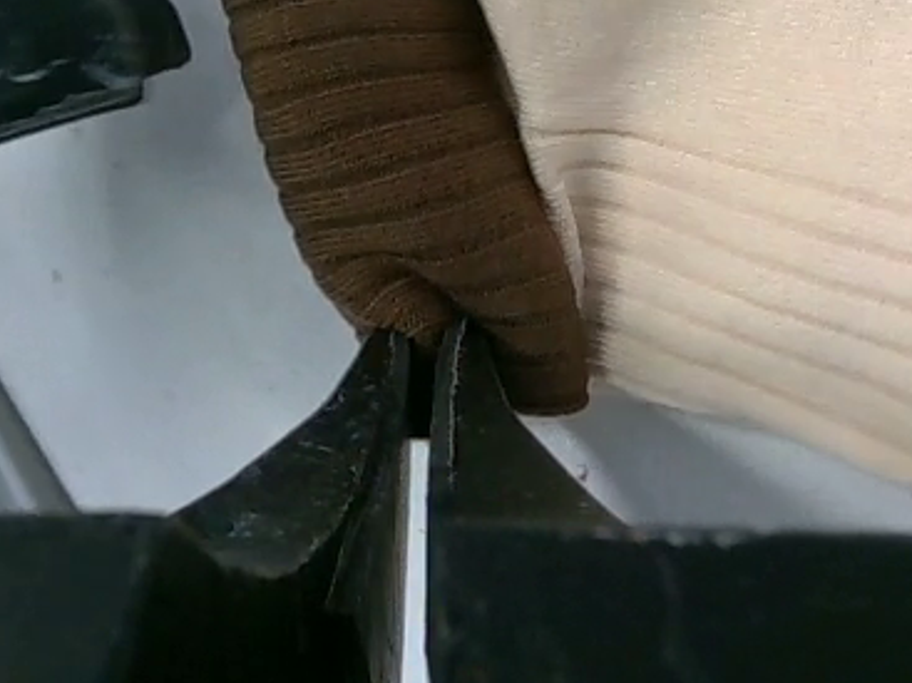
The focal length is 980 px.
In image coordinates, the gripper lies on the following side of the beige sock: left.
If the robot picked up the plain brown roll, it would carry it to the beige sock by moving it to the right in the frame.
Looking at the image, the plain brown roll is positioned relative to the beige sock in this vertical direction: up.
